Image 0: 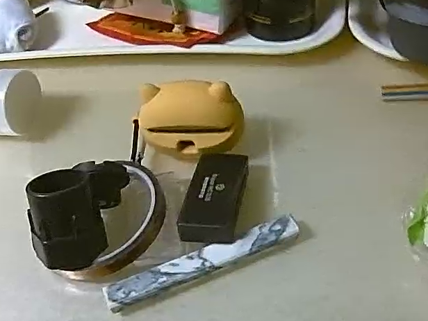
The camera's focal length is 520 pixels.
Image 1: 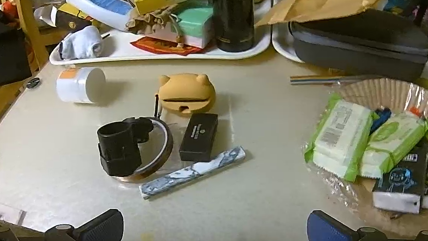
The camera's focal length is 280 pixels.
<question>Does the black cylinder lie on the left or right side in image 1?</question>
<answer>Left</answer>
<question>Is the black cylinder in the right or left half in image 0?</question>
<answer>Left</answer>
